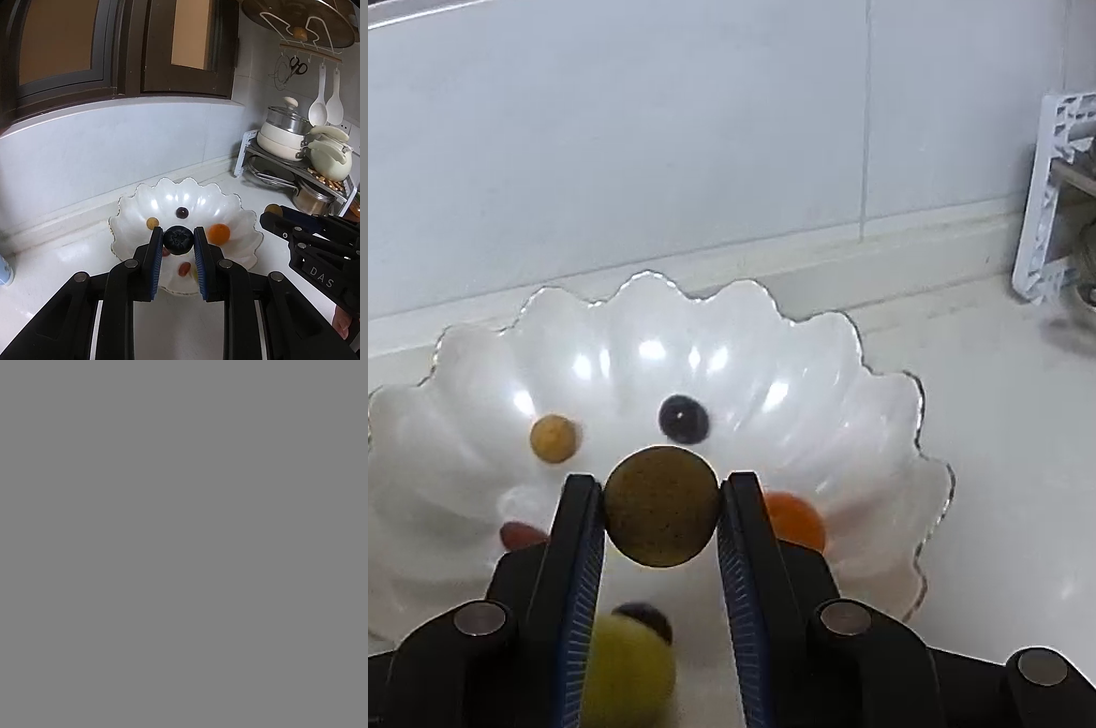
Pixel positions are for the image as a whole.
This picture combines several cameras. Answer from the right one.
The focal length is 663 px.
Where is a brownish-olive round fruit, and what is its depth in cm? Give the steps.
Pixel: (661, 508)
Edge pixels: (661, 446), (661, 568)
Apparent size = 568 − 446 = 122 px
Actual size ≈ 2.2 cm
Distance = focal length × actual size / apparent size = 663 × 2.2 / 122 = 12.0 cm
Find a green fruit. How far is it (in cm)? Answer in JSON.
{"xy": [626, 665], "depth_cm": 21.1}
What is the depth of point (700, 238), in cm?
43.6
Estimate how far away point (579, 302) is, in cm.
39.8
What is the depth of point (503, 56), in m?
0.344
